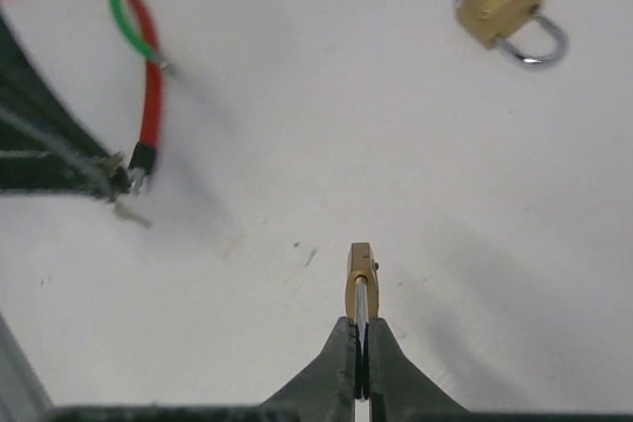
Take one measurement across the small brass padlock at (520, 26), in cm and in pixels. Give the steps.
Real size ~ 6.5 cm
Opposite edges: (464, 26), (557, 26)
Apparent size = 557 - 464 = 93 px
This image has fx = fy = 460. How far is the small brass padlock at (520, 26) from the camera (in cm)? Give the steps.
Distance = focal length * real size / apparent size = 460 * 6.5 / 93 = 32.2 cm
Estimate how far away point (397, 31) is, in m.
0.363
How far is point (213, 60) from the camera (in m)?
0.419
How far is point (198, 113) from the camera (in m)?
0.407
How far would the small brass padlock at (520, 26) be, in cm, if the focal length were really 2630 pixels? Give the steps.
Distance = focal length * real size / apparent size = 2630 * 6.5 / 93 = 183.8 cm
